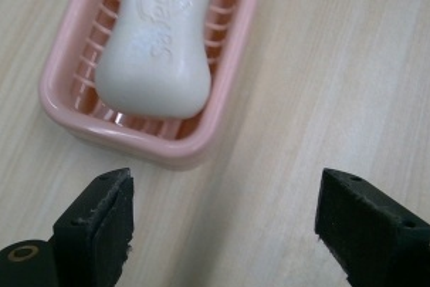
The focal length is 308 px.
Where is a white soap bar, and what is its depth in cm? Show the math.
Pixel: (156, 60)
Edge pixels: (98, 60), (208, 60)
Span in the image = 208 - 98 = 110 px
Real span ≈ 4.7 cm
Distance from the camera = focal length · real span / span in the image = 308 · 4.7 / 110 = 13.2 cm
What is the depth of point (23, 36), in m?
0.18
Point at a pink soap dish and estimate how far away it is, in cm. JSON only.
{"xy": [132, 133], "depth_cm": 13.7}
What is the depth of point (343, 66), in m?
0.18
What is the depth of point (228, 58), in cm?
14.4
